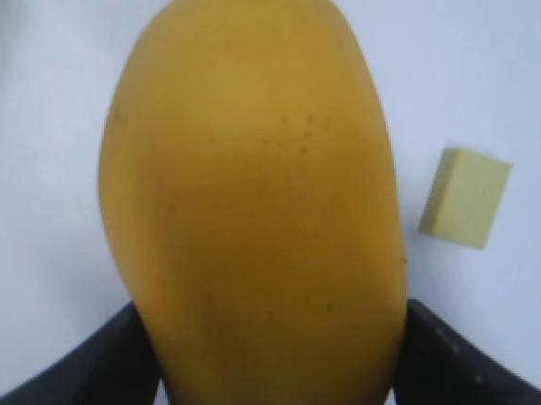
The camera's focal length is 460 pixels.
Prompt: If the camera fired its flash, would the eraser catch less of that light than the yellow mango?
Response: Yes

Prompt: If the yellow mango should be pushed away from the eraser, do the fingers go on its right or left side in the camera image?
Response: Right

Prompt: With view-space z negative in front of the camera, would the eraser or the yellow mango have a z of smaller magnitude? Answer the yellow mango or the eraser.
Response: The yellow mango

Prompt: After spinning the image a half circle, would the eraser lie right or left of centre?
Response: Left

